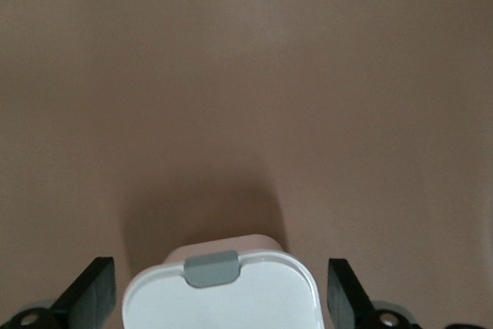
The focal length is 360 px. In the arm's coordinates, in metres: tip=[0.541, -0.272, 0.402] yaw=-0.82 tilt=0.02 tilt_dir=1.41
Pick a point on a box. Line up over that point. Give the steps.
Box: at (222, 315)
Spot straight below the gripper: (241, 161)
Offset right in the image ≈ -0.023 m
Offset up in the image ≈ -0.166 m
Image right, in the arm's axes = (cos(yaw), sin(yaw)) = (cos(-0.82), sin(-0.82)) = (0.682, -0.731)
Image up, in the arm's axes = (-sin(yaw), cos(yaw)) = (0.731, 0.682)
Move = offset right · image right + offset up · image up = -0.023 · (0.682, -0.731) + (-0.166) · (0.731, 0.682) = (-0.137, -0.096) m
Goal = tip + move = (0.541, -0.272) + (-0.137, -0.096) = (0.404, -0.368) m
Distance to move = √((-0.137)² + (-0.096)²) = 0.167 m
Already lined up (within 0.02 m)? 0.167 ≥ 0.02, so no
